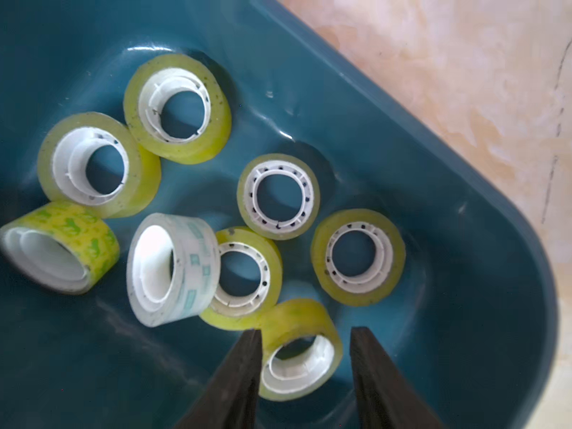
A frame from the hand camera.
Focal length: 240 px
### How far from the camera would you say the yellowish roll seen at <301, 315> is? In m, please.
0.12 m

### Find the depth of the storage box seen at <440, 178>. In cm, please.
9 cm

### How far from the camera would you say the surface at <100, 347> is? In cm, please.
12 cm

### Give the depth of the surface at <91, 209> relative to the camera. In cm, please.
13 cm

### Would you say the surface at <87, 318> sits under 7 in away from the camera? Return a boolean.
True

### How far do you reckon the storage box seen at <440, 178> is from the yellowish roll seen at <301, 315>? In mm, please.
82 mm

